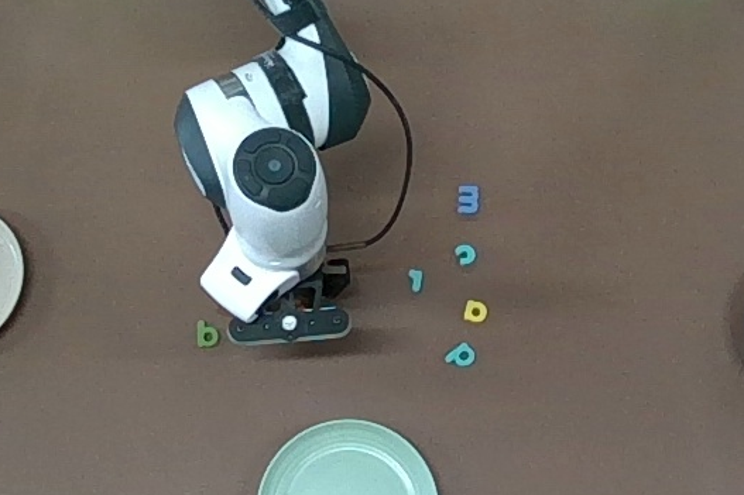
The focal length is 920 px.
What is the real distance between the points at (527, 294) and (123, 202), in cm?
51.4
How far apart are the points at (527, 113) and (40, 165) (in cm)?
62.9
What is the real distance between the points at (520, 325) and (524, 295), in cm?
3.8
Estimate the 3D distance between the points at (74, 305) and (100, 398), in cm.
12.1
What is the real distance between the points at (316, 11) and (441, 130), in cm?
40.0
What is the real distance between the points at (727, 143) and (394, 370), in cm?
52.1
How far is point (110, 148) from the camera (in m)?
1.181
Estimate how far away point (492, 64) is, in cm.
121.8
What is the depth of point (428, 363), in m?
1.085
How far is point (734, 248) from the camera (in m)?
1.131
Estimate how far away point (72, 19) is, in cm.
123.6
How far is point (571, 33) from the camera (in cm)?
123.3
